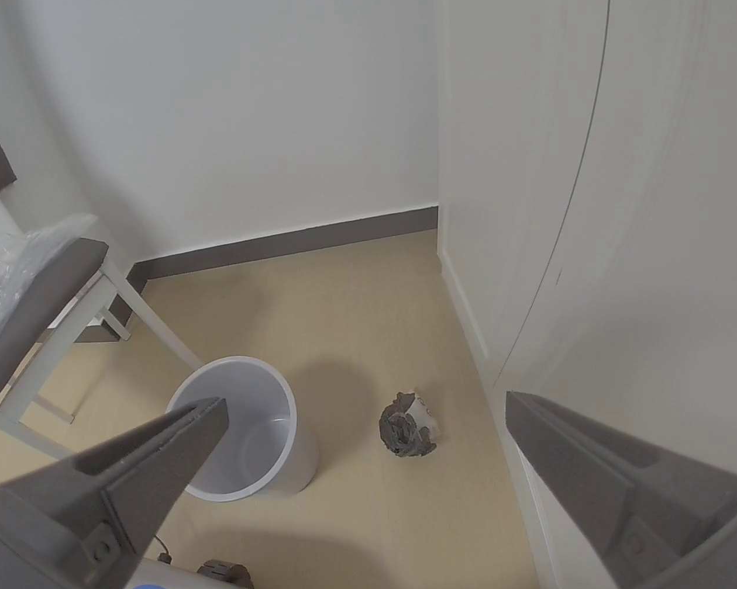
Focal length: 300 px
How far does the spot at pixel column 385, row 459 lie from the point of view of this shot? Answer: 57.9 cm.
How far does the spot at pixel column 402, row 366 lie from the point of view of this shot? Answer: 70.4 cm.
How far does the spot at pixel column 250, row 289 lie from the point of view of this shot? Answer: 92.2 cm.
